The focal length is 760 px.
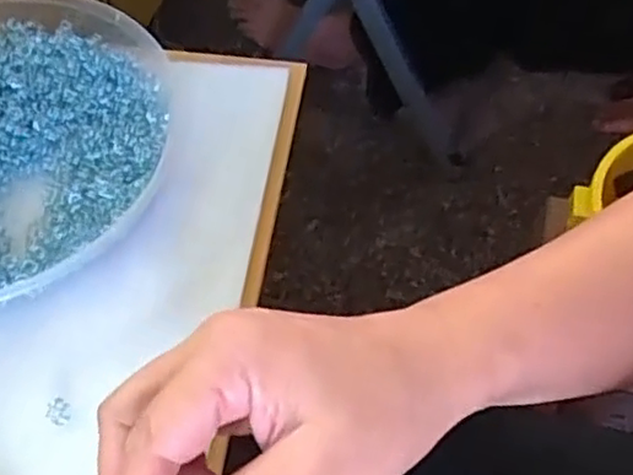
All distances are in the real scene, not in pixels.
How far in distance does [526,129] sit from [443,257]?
0.934ft

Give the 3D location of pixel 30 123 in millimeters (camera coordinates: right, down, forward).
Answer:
(-178, -71, 458)

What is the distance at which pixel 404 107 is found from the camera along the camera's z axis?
121.7 centimetres

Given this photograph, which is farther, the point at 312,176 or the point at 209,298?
the point at 312,176

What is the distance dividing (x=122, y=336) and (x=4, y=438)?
0.077 m

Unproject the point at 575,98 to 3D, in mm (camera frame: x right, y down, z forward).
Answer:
(435, -233, 1333)

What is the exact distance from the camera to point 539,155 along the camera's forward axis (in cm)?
123.0

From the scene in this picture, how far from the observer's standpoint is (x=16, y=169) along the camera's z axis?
445 mm

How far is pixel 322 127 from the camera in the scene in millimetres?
1216

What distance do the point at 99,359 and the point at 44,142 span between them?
0.155 meters

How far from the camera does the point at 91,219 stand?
41.5 cm

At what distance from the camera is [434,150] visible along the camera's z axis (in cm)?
122.8

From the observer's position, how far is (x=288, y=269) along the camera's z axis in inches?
42.68

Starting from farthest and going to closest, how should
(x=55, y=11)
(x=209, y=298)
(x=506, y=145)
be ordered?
(x=506, y=145) → (x=55, y=11) → (x=209, y=298)

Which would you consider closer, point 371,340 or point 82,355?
point 371,340

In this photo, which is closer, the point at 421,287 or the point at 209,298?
the point at 209,298

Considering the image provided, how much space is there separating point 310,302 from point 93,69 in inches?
25.21

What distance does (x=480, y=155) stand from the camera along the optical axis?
121.8 centimetres

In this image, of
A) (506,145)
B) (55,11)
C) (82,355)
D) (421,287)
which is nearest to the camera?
(82,355)

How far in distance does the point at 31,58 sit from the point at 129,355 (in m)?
0.226

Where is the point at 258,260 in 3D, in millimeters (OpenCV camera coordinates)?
(-36, 14, 464)

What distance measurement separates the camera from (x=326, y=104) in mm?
1259

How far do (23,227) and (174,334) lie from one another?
0.110 metres
